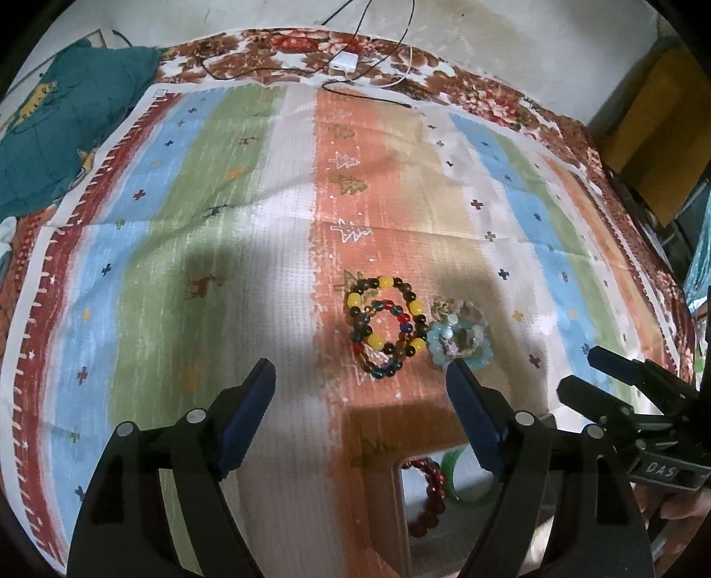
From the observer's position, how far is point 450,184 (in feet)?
1.215

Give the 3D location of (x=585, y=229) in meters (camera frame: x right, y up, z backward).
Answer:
(0.525, 0.151, -0.466)

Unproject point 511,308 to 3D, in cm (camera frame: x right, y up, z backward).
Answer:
(17.7, -1.7, -28.6)

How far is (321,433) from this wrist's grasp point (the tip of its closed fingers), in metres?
0.090

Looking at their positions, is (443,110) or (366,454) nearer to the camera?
(366,454)

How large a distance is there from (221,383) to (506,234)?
0.385 meters

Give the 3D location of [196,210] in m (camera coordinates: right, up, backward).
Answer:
(-0.177, 0.089, -0.247)

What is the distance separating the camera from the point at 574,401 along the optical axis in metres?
0.111

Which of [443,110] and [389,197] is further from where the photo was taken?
[443,110]

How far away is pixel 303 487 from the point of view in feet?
0.519

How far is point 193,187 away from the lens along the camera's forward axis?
0.863 feet

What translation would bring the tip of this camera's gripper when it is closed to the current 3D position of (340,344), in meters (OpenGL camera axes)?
(-0.016, -0.007, -0.091)

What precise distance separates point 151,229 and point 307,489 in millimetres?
287

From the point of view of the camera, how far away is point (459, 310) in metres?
0.267

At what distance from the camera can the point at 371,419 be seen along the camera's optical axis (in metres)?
0.197

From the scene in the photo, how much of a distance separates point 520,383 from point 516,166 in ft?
1.597

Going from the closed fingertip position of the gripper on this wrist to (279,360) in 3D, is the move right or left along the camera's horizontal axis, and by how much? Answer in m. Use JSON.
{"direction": "left", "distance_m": 0.063}

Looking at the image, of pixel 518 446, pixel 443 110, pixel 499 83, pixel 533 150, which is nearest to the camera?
pixel 518 446

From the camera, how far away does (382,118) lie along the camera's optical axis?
427mm

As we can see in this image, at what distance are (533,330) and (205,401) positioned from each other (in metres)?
0.342

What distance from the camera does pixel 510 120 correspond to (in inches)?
25.19

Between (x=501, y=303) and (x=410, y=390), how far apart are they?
157mm

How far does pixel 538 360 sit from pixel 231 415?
307 millimetres

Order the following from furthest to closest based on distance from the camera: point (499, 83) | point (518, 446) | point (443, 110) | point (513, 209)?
point (499, 83), point (443, 110), point (513, 209), point (518, 446)

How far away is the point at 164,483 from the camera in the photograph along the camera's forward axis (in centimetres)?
12.6

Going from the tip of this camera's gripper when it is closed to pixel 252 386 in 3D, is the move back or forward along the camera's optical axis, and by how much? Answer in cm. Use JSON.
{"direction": "back", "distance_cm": 4.0}

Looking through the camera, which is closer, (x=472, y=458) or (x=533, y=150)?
(x=472, y=458)
